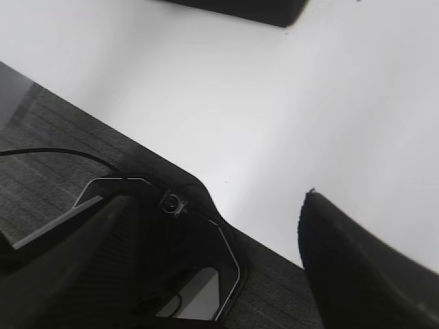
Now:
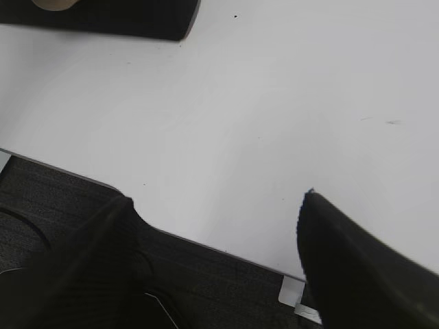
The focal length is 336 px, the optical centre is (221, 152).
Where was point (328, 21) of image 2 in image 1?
out of view
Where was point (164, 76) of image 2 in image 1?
[265, 68]
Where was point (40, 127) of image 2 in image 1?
[145, 105]
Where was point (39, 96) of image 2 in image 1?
[146, 73]
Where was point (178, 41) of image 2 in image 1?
[283, 28]
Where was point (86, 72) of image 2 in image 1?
[189, 53]
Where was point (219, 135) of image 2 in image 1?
[309, 143]
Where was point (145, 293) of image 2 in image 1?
[211, 220]
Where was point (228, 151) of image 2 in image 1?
[315, 161]
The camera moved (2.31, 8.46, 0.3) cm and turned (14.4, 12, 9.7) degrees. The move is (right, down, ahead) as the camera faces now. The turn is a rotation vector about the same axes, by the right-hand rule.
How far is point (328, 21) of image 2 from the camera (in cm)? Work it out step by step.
In image 1: out of view, so can't triangulate
Depth by eye ≈ 39.1 cm
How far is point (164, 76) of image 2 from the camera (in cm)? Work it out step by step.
In image 1: (265, 68)
Lens distortion: small
Corrected for the turn = (265, 68) rotated by (-14.4, -12, -9.7) degrees = (187, 154)
Shift in y = 154 − 76 = 78 px
Pixels from centre = 154 − 152 = 2 px
Depth = (focal length × move down − pixels from centre × move ahead) / shift = (336 × 8.46 − 2 × 0.3) / 78 = (2842.56 − 0.6) / 78 = 2841.96 / 78 = 36.4 cm
